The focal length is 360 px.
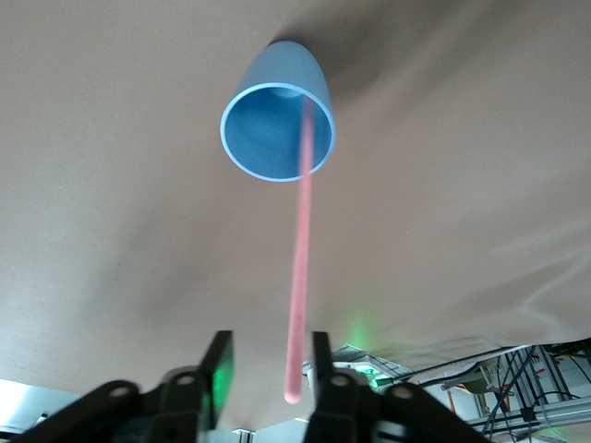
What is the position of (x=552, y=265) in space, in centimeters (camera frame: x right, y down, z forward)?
(35.8, 6.0, 49.8)

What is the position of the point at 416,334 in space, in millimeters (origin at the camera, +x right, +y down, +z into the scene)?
(222, 209, 664)

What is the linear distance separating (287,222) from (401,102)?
20.0 cm

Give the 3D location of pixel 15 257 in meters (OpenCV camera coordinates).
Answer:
(-0.427, 0.052, 0.535)

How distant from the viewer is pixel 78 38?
30.1 centimetres

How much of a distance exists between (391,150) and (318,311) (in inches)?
13.40

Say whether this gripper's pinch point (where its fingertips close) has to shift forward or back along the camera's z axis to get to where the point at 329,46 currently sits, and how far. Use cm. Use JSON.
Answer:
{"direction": "forward", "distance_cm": 13.5}

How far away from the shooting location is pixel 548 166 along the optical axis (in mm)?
377

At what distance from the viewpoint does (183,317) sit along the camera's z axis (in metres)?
0.651

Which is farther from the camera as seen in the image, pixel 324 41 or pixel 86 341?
pixel 86 341

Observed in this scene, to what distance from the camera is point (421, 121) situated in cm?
34.5

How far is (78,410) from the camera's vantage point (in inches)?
3.94

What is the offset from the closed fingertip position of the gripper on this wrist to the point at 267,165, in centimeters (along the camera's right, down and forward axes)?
(-1.3, -10.4, 11.4)

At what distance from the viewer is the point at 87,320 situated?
2.231ft

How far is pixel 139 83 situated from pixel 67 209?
224mm

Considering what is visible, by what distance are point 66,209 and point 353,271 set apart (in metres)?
0.396

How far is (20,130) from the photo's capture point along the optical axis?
37.1 cm

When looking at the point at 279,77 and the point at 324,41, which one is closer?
the point at 279,77

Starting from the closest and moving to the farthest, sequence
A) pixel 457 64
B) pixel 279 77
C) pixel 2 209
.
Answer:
pixel 279 77
pixel 457 64
pixel 2 209

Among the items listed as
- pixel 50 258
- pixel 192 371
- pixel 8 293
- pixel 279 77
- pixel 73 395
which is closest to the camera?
pixel 192 371

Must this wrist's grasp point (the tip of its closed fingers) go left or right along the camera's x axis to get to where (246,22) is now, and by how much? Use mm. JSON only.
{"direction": "left", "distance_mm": 31}

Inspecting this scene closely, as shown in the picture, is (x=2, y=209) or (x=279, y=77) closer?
(x=279, y=77)

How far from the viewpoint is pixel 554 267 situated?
501 mm

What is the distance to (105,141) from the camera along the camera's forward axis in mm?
377

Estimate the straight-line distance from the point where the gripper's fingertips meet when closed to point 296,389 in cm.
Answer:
2.1

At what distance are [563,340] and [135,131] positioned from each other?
0.786 meters

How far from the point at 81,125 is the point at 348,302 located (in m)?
0.445
